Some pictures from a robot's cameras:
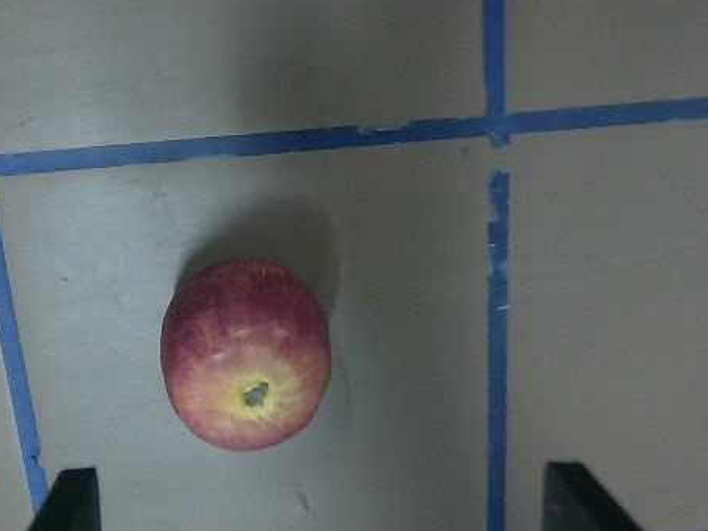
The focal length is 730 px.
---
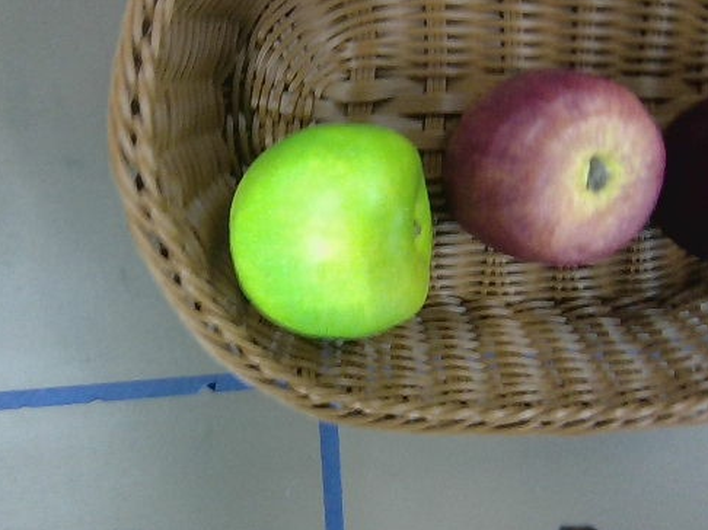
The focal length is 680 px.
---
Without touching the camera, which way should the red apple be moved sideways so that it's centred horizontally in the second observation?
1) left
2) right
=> 1
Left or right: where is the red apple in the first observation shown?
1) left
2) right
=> 1
